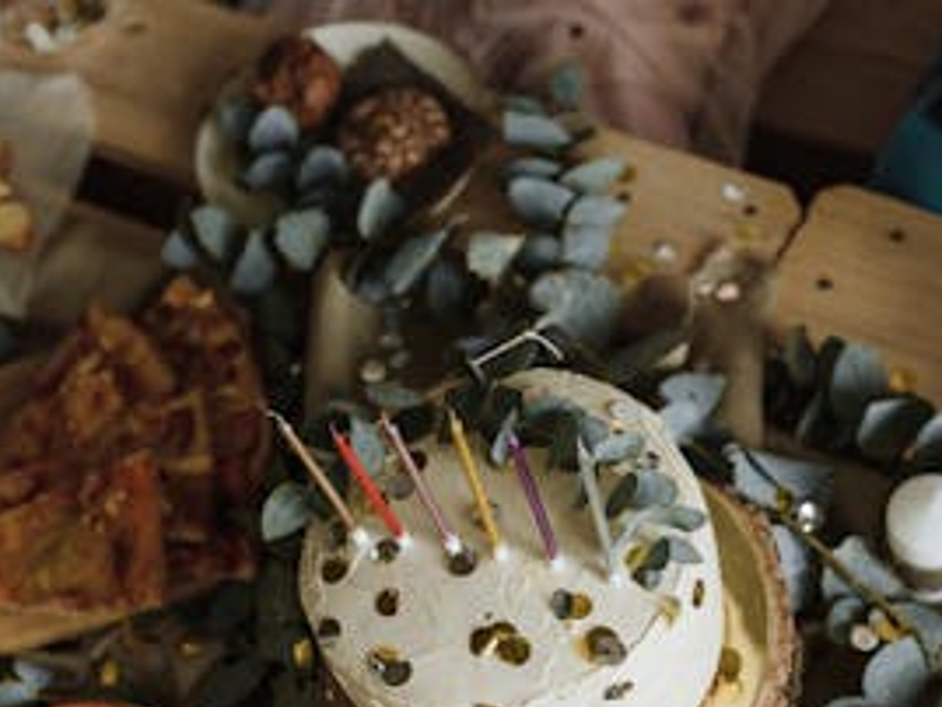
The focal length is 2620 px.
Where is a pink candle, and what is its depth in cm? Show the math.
Pixel: (421, 488)
Edges: (383, 414), (456, 551)
Apparent size = sqrt((456 - 383)**2 + (551 - 414)**2) = 155 px
True size ~ 7.2 cm
Depth = focal length * true size / apparent size = 2620 * 7.2 / 155 = 121.7 cm
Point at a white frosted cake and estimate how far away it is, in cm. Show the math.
Pixel: (527, 614)
Edges: (330, 673), (716, 554)
Apparent size = sqrt((716 - 330)**2 + (673 - 554)**2) = 404 px
True size ~ 18.7 cm
Depth = focal length * true size / apparent size = 2620 * 18.7 / 404 = 121.3 cm
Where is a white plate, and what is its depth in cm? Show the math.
Pixel: (344, 54)
Edges: (194, 173), (442, 43)
Apparent size = sqrt((442 - 194)**2 + (173 - 43)**2) = 280 px
True size ~ 17.0 cm
Depth = focal length * true size / apparent size = 2620 * 17.0 / 280 = 159.1 cm
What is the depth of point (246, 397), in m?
1.50
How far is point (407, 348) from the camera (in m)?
1.51
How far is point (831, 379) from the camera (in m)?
1.44
